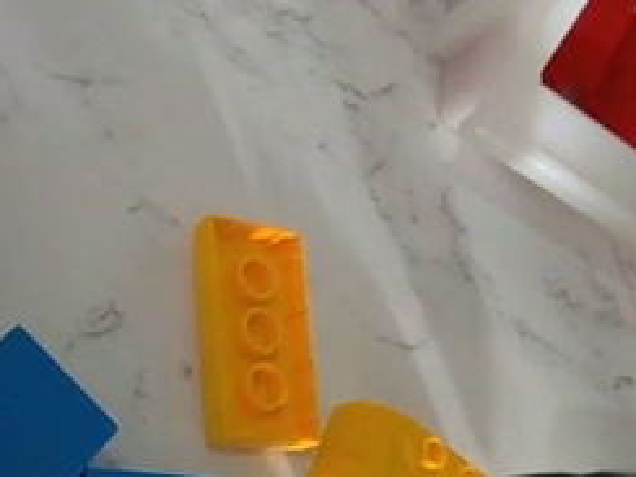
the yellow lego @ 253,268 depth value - 28.9 centimeters.
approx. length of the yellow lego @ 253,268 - 6.6 centimeters.
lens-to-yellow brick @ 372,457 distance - 28.6 centimeters.
